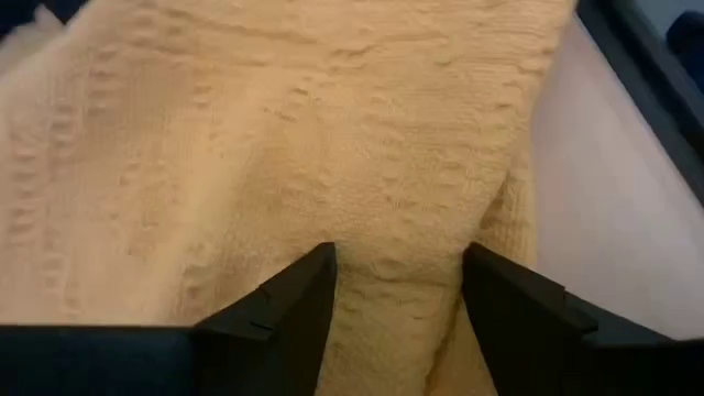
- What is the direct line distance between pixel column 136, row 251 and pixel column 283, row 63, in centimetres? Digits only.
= 9.2
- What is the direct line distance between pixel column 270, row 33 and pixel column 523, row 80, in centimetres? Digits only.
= 9.6
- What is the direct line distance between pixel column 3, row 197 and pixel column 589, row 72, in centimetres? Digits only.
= 22.6
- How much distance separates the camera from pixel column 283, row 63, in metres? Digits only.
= 0.139
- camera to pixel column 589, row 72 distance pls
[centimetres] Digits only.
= 12.2
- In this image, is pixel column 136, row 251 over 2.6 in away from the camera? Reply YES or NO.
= YES.
